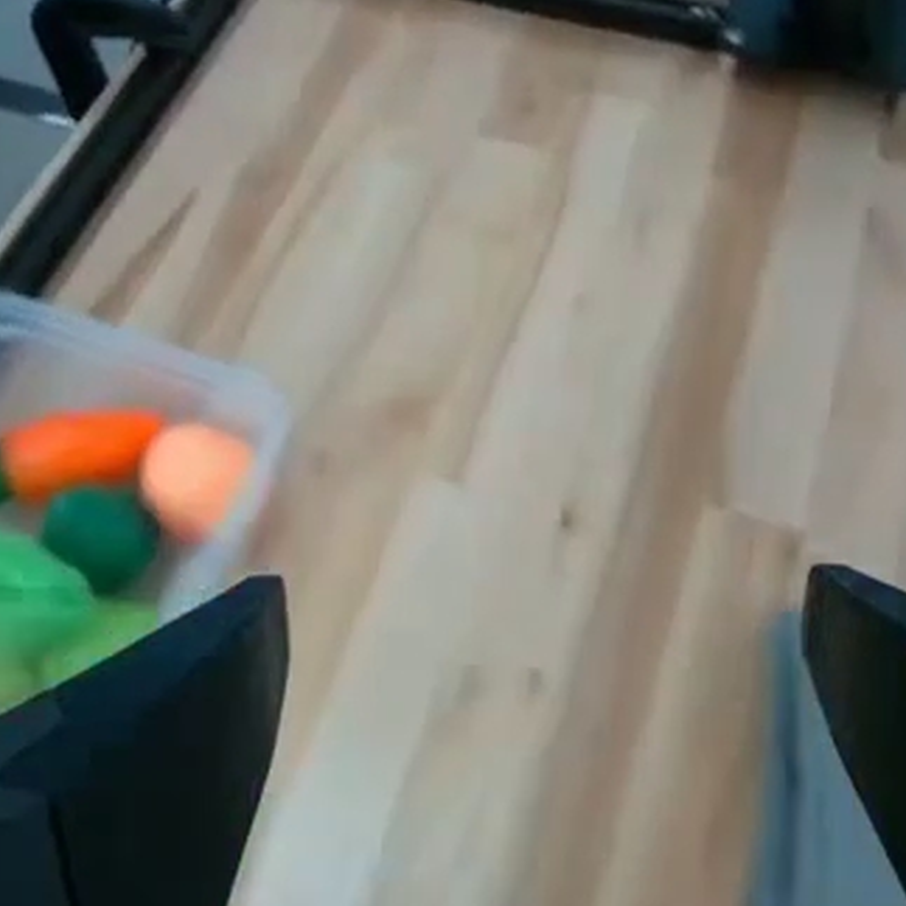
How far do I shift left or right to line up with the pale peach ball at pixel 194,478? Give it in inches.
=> 4.7 in to the left, more or less.
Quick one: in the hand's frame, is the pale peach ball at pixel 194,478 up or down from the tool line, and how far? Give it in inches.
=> It's 3.2 in down in the gripper's frame.
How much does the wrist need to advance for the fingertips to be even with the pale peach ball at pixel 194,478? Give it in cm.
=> 25.2 cm from the fingertips.
